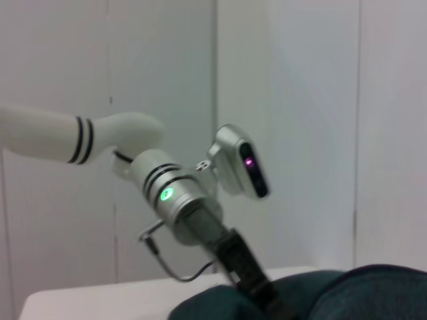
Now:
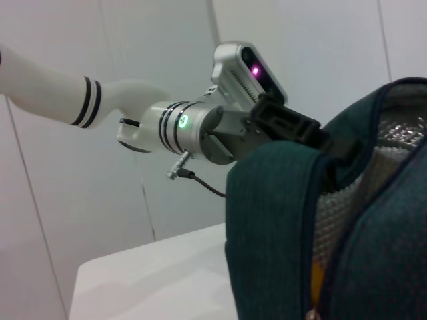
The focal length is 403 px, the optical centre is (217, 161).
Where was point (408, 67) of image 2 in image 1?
[372, 180]
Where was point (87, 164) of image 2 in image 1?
[63, 173]
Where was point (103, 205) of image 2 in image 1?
[70, 215]
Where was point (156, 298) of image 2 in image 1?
out of view
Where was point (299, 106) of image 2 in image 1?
[274, 174]
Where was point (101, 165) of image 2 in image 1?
[77, 176]
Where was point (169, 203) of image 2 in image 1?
[136, 226]
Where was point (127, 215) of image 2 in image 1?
[92, 230]
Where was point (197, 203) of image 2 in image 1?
[163, 232]
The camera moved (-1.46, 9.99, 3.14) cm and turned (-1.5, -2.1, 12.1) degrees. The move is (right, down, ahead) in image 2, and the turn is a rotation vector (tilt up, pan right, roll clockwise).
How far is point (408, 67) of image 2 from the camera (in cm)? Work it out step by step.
Same point in image 1: (372, 180)
Lens distortion: small
Corrected for the turn = (372, 180) rotated by (1.5, 2.1, -12.1) degrees = (389, 135)
Shift in y = 135 - 67 = 68 px
Pixels from centre = 135 - 161 = -26 px
Depth = (focal length · move down - pixels from centre · move ahead) / shift = (403 · 9.99 - (-26) · 3.14) / 68 = (4025.97 - (-81.64)) / 68 = 4107.61 / 68 = 60.4 cm
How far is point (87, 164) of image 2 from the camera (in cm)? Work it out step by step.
Same point in image 1: (63, 173)
Lens distortion: small
Corrected for the turn = (63, 173) rotated by (1.5, 2.1, -12.1) degrees = (85, 192)
Shift in y = 192 - 164 = 28 px
Pixels from centre = 192 - 161 = 31 px
Depth = (focal length · move down - pixels from centre · move ahead) / shift = (403 · 9.99 - 31 · 3.14) / 28 = (4025.97 - 97.34) / 28 = 3928.63 / 28 = 140.3 cm
